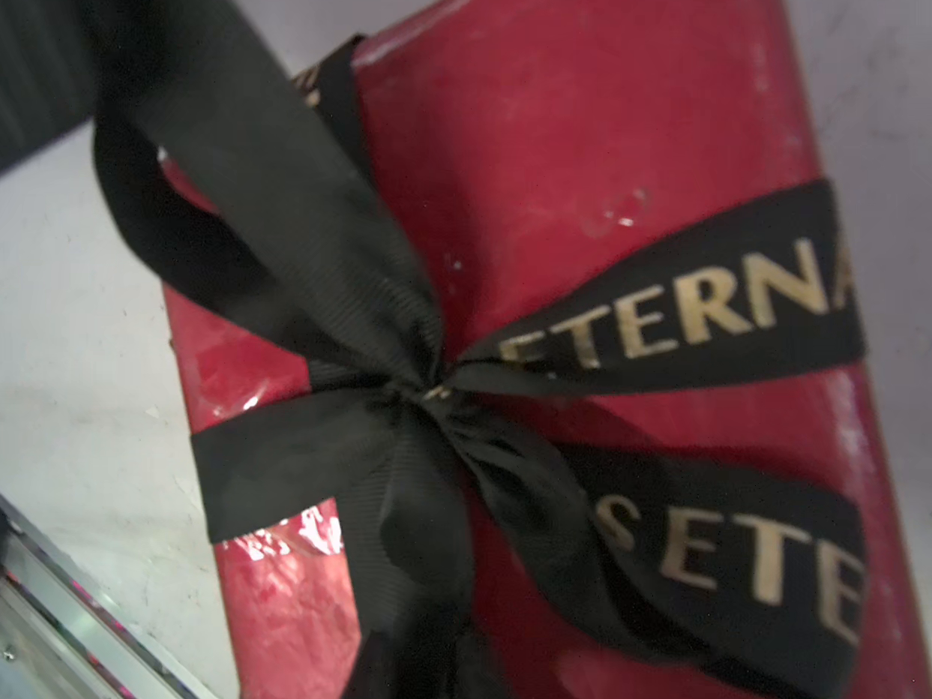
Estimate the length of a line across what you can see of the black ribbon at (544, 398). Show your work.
Actual span ≈ 12.6 cm
Edges: (204, 496), (855, 310)
Span in the image = √((855 - 204)² + (496 - 310)²) = 677 px
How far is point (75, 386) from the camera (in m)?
0.256
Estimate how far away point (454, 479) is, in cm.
9.2
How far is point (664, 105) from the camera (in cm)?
7.9
